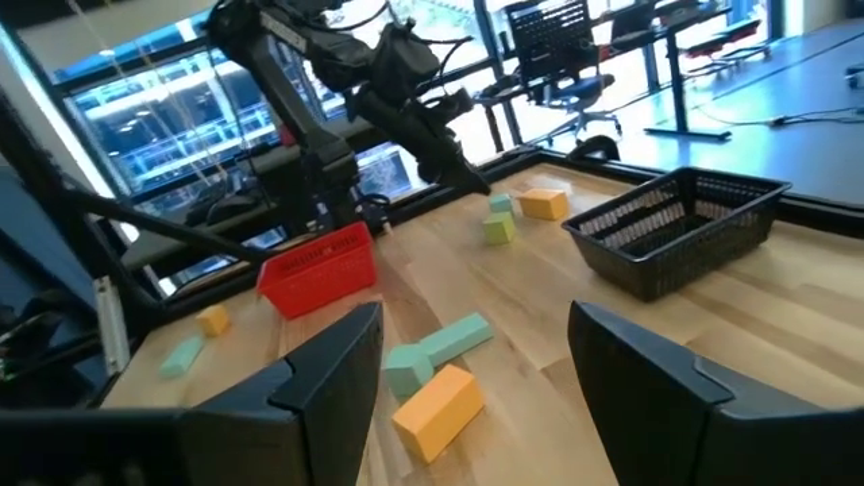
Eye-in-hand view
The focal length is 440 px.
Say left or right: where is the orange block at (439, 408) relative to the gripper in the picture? Left
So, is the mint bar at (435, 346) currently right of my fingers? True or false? False
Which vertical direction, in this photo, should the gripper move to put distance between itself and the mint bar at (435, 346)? Up
